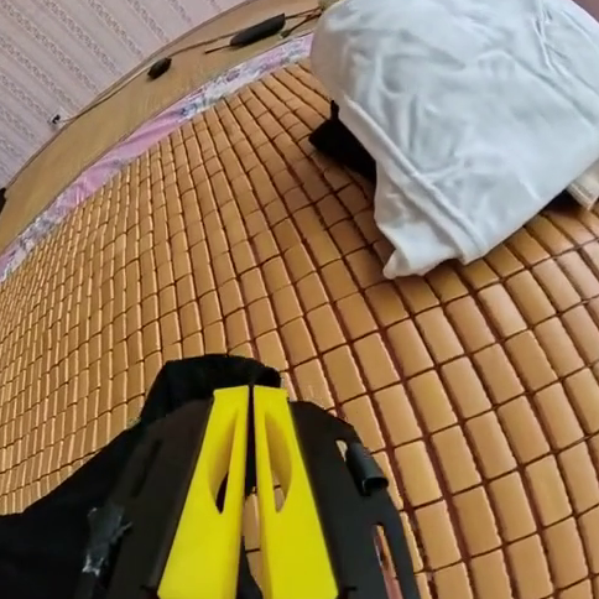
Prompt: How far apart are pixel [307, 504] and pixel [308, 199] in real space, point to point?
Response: approximately 31.8 cm

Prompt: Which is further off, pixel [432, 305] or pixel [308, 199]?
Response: pixel [308, 199]

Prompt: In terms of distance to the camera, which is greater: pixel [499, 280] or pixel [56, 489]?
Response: pixel [56, 489]

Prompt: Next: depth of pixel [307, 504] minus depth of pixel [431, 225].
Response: approximately -16.9 cm

